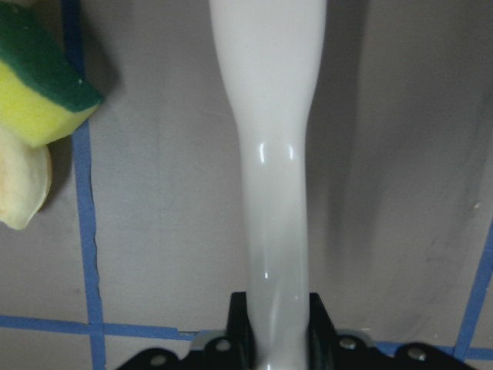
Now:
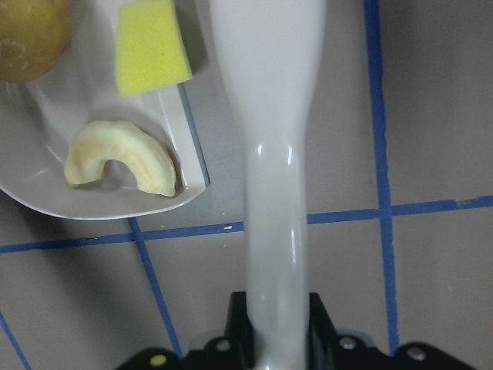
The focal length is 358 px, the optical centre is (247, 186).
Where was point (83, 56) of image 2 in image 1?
out of view
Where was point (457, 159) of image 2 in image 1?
[178, 282]
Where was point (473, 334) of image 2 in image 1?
out of view
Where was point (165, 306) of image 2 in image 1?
out of view
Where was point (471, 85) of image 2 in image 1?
[195, 203]
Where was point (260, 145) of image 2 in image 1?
moved
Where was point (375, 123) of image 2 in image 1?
[82, 222]
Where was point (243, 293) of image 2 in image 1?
on the gripper
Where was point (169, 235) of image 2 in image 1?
out of view
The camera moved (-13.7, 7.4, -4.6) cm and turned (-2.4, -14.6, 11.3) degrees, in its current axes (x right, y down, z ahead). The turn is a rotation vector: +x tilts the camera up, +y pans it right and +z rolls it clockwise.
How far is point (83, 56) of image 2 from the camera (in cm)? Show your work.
In image 1: out of view, so can't triangulate
Depth by eye ≈ 30.0 cm
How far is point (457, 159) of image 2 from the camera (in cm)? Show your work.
In image 1: (178, 282)
Lens distortion: small
Corrected for the turn = (178, 282) rotated by (2.4, 14.6, -11.3) degrees = (288, 268)
Parallax in x = 288 − 457 = -169 px
Pixels from centre = 288 − 247 = 41 px
Depth = (focal length × move right − pixels from centre × move ahead) / parallax = (358 × (-13.7) − 41 × (-4.6)) / (-169) = (-4904.6 − (-188.6)) / (-169) = -4716 / (-169) = 27.9 cm
